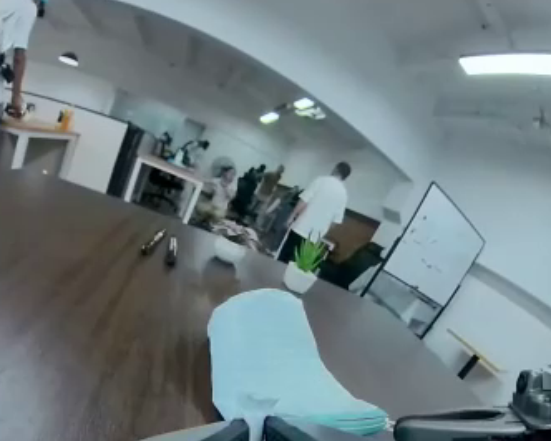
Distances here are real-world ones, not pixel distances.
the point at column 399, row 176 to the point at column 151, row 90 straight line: 4.83 m
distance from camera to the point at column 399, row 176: 3.77 m
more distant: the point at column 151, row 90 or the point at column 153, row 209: the point at column 151, row 90
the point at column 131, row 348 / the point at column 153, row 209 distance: 3.72 m
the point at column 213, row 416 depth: 0.14 m
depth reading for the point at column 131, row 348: 0.16 m
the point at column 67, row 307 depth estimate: 0.16 m
